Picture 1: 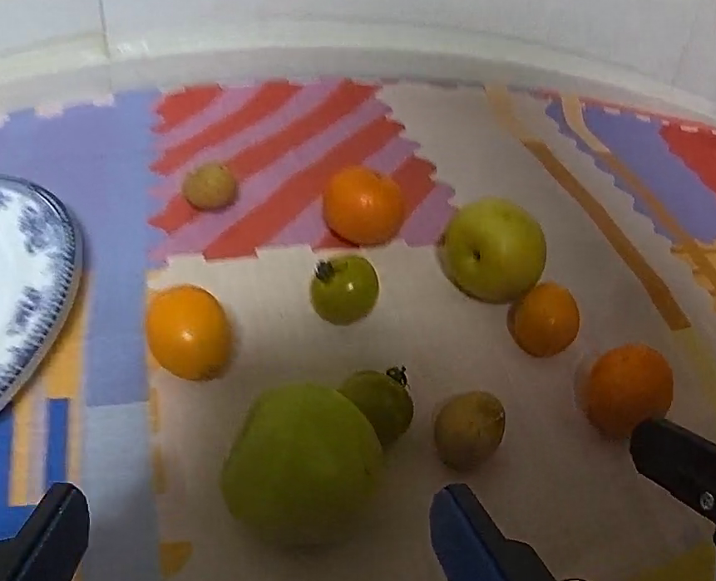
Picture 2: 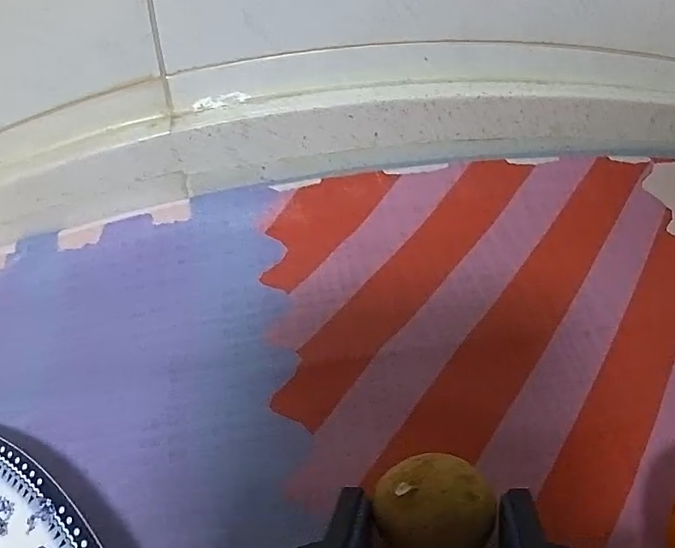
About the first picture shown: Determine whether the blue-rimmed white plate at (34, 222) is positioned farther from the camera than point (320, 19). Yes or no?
No
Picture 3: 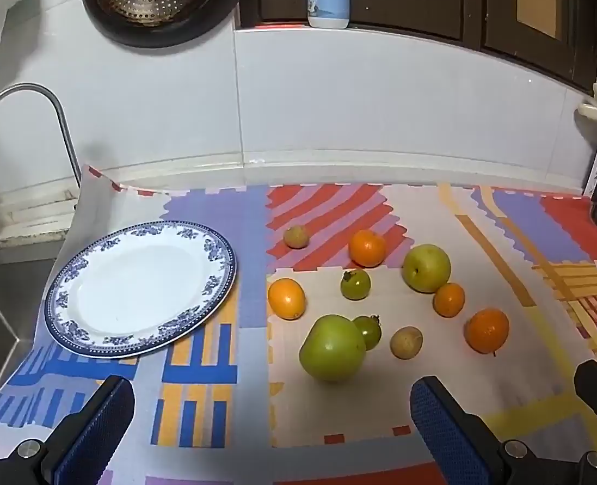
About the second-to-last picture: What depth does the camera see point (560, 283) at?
18.0 centimetres
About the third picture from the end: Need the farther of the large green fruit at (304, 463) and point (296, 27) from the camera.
Point (296, 27)
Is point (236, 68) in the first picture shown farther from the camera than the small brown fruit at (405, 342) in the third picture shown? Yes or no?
Yes
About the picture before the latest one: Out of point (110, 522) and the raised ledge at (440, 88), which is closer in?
Point (110, 522)
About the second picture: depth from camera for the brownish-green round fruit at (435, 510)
10.4 centimetres
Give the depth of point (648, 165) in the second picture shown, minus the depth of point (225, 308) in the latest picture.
-8.5 centimetres
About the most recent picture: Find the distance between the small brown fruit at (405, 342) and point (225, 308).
16.8 centimetres
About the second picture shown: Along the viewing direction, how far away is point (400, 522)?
10.5 centimetres
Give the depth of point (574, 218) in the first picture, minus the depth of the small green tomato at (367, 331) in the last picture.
6.6 centimetres
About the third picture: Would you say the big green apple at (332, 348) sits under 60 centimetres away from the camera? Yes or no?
Yes
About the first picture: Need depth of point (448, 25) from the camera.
39.9 centimetres
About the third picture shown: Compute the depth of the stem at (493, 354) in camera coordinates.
26.3 centimetres
